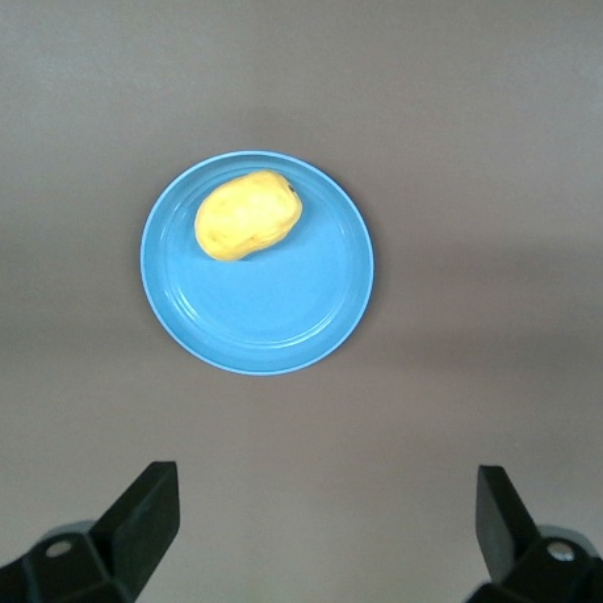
The real width of the blue plate is roughly 20.0 cm.
